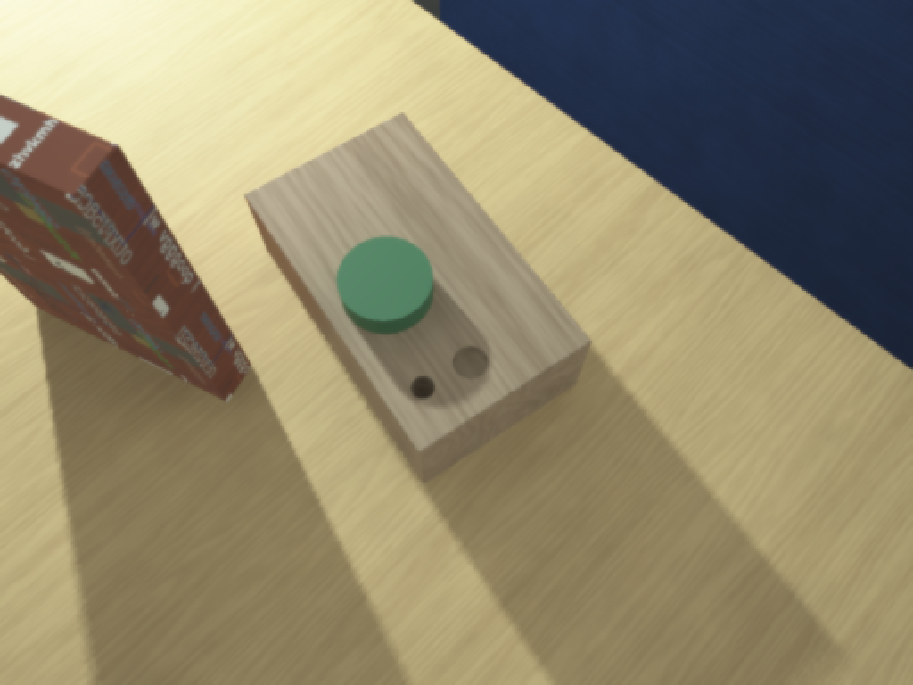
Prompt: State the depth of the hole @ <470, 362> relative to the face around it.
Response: 6 millimeters

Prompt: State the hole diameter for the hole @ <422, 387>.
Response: 10 millimeters

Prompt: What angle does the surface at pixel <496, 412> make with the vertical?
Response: 1°

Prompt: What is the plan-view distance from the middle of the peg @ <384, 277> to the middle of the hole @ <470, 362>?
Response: 50 millimeters

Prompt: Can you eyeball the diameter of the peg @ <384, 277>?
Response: 41 millimeters

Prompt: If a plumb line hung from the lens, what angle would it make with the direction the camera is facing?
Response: 25°

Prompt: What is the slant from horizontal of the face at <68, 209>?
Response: 90°

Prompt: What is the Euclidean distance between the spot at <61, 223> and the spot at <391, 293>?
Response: 129 millimeters

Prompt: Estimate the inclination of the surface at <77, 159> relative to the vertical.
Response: 90°

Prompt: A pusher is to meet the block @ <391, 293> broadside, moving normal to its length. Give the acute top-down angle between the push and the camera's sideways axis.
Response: 34°

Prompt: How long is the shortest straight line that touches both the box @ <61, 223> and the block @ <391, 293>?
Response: 38 millimeters

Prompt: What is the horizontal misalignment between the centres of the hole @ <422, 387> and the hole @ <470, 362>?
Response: 23 millimeters

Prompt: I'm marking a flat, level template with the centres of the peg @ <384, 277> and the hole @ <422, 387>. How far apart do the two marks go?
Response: 48 millimeters

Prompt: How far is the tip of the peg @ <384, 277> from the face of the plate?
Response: 13 millimeters

